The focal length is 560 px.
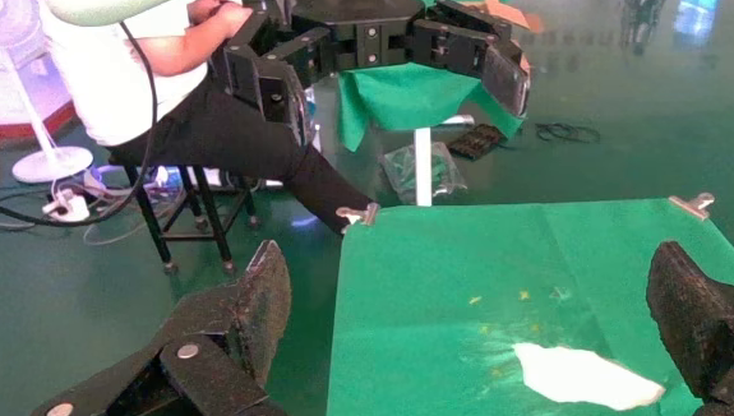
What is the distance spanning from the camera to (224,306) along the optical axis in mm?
117

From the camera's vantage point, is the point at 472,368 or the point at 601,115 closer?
the point at 472,368

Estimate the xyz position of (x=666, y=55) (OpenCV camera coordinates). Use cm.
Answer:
(184.3, -94.1, 324.8)

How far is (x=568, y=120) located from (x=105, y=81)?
2000mm

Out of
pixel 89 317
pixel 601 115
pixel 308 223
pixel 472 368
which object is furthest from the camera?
pixel 601 115

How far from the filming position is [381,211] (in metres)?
0.925

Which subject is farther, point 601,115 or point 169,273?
point 601,115

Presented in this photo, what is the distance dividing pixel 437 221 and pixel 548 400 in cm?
37.0

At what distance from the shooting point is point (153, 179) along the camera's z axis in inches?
91.23

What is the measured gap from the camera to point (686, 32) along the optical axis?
11.576 feet

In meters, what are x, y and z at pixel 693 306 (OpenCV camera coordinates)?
(0.070, 0.021, 0.112)

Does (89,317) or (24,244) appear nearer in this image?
(89,317)

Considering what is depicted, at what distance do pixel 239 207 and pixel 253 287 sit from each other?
2.046 meters

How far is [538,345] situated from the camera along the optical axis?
25.65 inches

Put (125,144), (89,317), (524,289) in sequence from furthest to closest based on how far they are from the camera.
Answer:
(89,317)
(125,144)
(524,289)

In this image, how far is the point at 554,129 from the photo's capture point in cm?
255.3

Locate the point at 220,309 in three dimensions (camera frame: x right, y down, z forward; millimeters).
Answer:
(-29, 21, 116)

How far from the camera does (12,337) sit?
1.776 meters

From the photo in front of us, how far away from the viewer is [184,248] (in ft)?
6.813

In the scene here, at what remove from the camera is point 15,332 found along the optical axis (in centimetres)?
178.9

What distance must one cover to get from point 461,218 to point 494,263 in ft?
0.407

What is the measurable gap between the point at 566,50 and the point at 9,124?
303.0cm

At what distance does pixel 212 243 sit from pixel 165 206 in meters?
0.242
